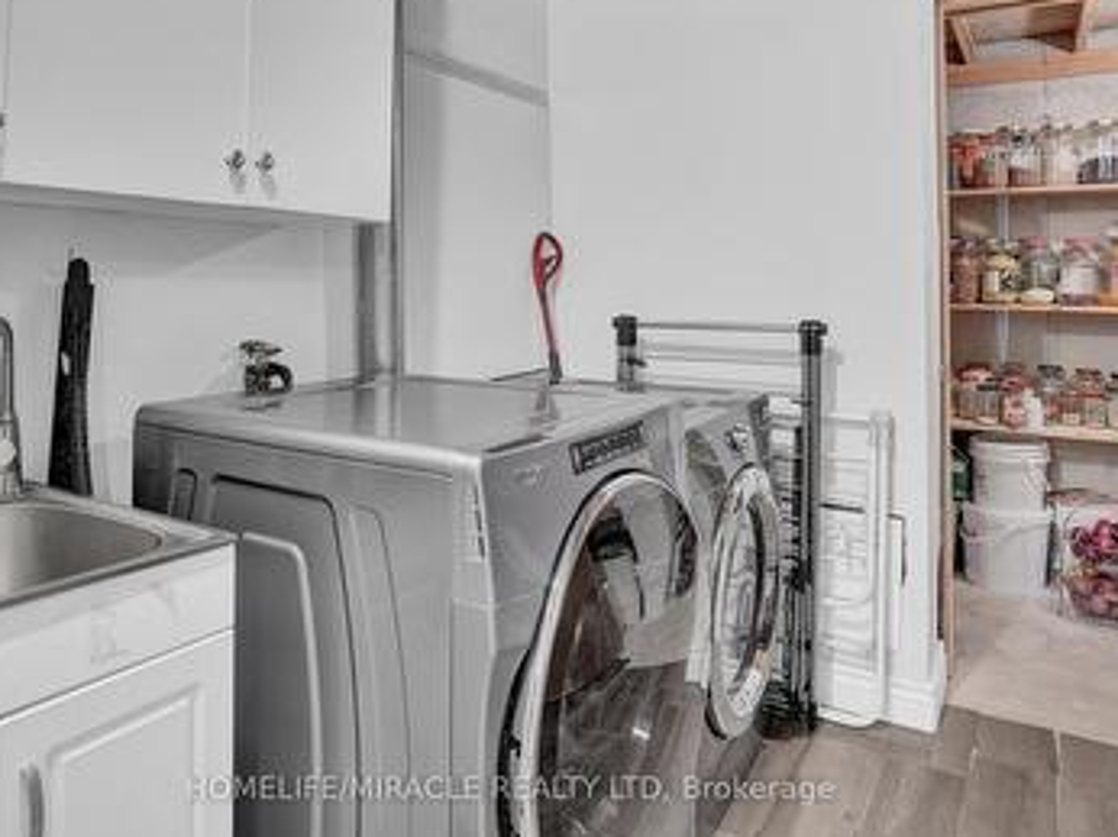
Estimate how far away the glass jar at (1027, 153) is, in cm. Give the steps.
Opposite edges: (1025, 127), (1025, 187)
Actual span ≈ 26.3 cm
Span in the image = 187 − 127 = 60 px
Focal length ≈ 840 px
Depth = focal length × actual span ÷ span in the image = 840 × 26.3 ÷ 60 = 368.2 cm
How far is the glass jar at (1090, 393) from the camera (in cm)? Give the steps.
Opposite edges: (1088, 368), (1088, 426)
Actual span ≈ 24.5 cm
Span in the image = 426 − 368 = 58 px
Depth = focal length × actual span ÷ span in the image = 840 × 24.5 ÷ 58 = 354.8 cm
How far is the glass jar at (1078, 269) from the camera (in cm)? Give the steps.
Opposite edges: (1081, 239), (1077, 305)
Actual span ≈ 28.3 cm
Span in the image = √((1081 − 1077)² + (305 − 239)²) = 66 px
Depth = focal length × actual span ÷ span in the image = 840 × 28.3 ÷ 66 = 360.2 cm
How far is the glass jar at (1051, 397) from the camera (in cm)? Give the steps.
Opposite edges: (1050, 364), (1053, 423)
Actual span ≈ 25.8 cm
Span in the image = √((1053 − 1050)² + (423 − 364)²) = 59 px
Depth = focal length × actual span ÷ span in the image = 840 × 25.8 ÷ 59 = 367.3 cm
